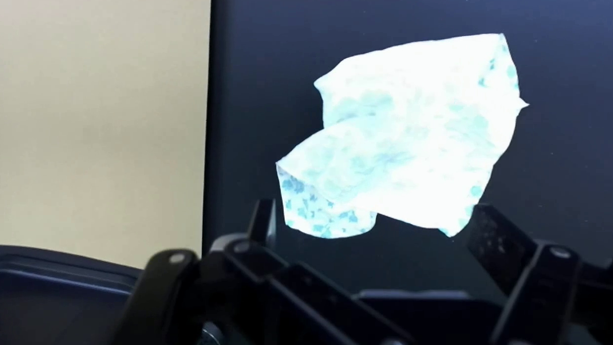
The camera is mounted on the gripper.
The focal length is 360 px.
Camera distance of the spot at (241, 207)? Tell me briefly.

Around 412 mm.

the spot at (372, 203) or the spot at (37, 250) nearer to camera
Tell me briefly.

Should be the spot at (372, 203).

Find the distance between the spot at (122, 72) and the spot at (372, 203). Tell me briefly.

I get 284 mm.

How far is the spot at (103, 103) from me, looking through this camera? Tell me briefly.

Maybe 372 mm.

